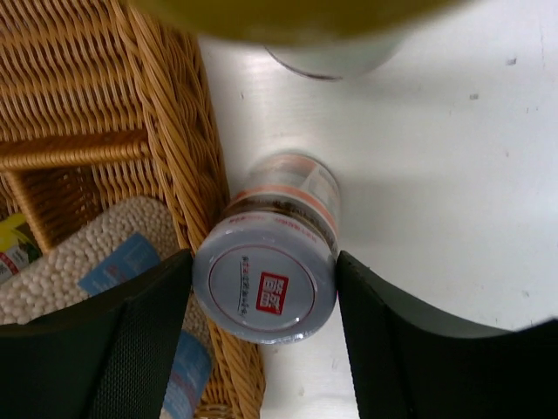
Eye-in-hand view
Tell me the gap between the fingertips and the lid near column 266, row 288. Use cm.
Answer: 1.7 centimetres.
